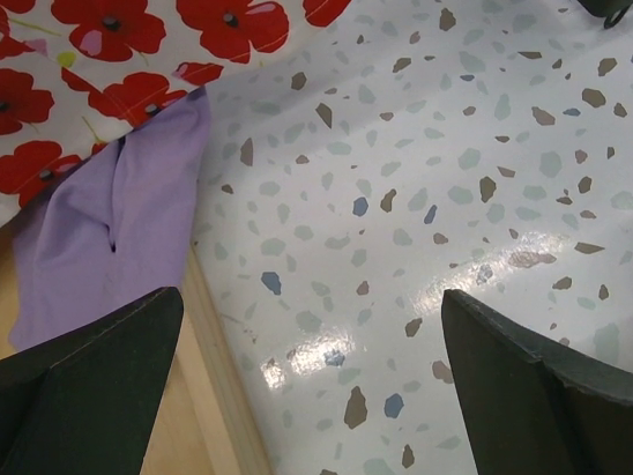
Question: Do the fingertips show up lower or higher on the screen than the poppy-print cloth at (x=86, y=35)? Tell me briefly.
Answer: The fingertips are lower in the picture.

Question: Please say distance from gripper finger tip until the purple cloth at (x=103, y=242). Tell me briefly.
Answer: I'd put it at 25.9 centimeters.

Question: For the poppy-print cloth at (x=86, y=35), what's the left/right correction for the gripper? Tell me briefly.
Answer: For the poppy-print cloth at (x=86, y=35): 14.4 centimeters to the left.

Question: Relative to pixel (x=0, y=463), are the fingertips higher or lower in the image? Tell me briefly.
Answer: The fingertips are higher in the image.

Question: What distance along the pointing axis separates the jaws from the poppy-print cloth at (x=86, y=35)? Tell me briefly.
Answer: The poppy-print cloth at (x=86, y=35): 19.0 centimeters.

